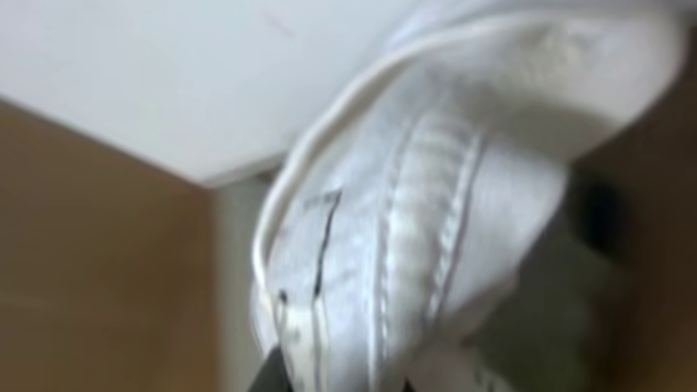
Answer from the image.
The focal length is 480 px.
* **pixel column 155, row 52 depth estimate:** 0.452 metres
* **camera-to-pixel column 226, row 346 distance:** 0.539 metres
* **distance from camera to pixel column 106, row 300:** 0.590 metres
* **estimated 3D distance, pixel column 149, row 80 to pixel column 146, row 389:** 0.389 metres
* **farther one between pixel column 171, row 250 and pixel column 149, row 80:** pixel column 171, row 250
* **camera depth of pixel column 88, row 208:** 0.594 metres
* **pixel column 146, row 389 z-depth:** 0.606 metres
* **3D distance between pixel column 171, row 250 and pixel column 88, row 208:** 0.126 metres
